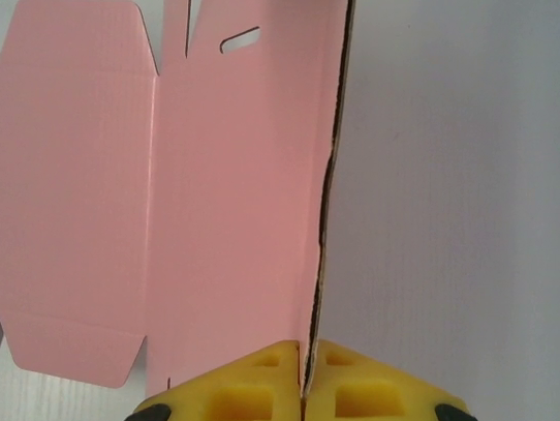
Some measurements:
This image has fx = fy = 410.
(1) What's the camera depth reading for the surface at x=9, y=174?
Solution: 0.256 m
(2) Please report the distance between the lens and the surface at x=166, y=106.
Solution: 0.237 m
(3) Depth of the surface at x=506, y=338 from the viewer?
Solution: 0.262 m
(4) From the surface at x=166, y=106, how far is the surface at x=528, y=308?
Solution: 0.267 m
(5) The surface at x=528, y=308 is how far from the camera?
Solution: 0.264 m
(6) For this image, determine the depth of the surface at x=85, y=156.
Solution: 0.249 m
